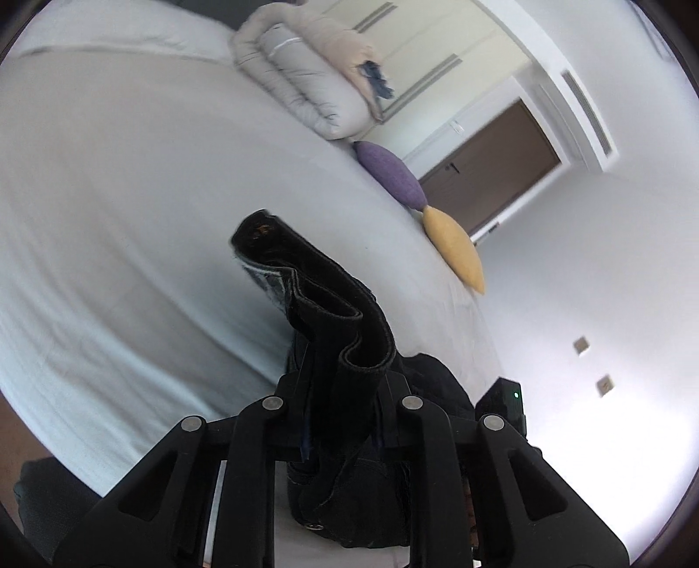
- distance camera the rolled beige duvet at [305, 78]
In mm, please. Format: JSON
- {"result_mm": 787}
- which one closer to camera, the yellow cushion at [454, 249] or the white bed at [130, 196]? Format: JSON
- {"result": "white bed"}
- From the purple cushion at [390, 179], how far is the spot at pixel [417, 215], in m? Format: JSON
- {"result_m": 0.226}
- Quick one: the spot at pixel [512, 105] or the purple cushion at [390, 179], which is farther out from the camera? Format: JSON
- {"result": "spot at pixel [512, 105]"}
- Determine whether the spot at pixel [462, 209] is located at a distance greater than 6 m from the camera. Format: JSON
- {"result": false}
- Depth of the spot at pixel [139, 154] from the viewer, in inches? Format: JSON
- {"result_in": 10.4}
